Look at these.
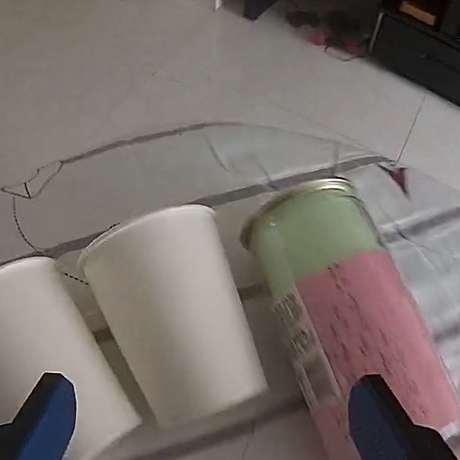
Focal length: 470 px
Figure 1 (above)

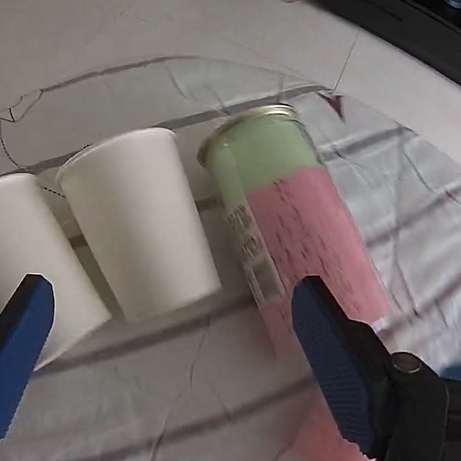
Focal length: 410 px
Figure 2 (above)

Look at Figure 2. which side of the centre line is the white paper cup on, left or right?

left

